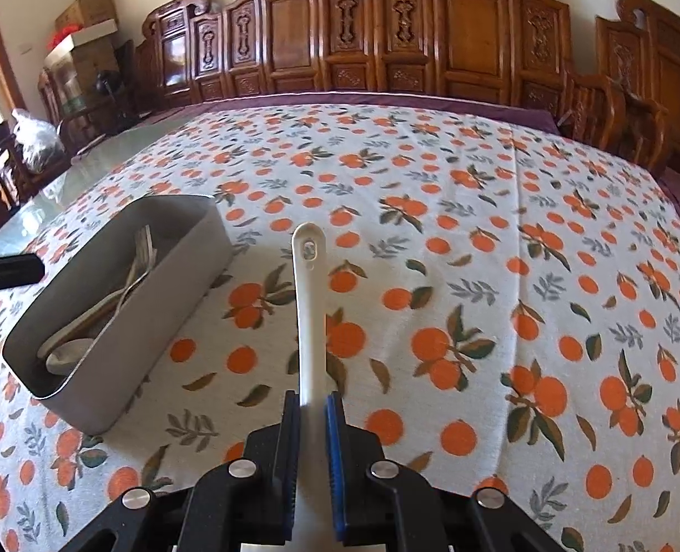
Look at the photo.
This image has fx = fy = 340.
deeper object, the spot at (126, 235) vs the white spoon at (308, 306): The spot at (126, 235)
deeper object, the spot at (242, 369) vs the spot at (271, 503): The spot at (242, 369)
deeper object, the spot at (120, 486) vs the spot at (226, 102): The spot at (226, 102)
deeper object, the spot at (152, 474) vs the spot at (139, 50): The spot at (139, 50)
true distance the spot at (242, 369) to the white spoon at (308, 306): 3.8 in
straight-line distance the spot at (126, 235) to the spot at (120, 486): 9.5 in
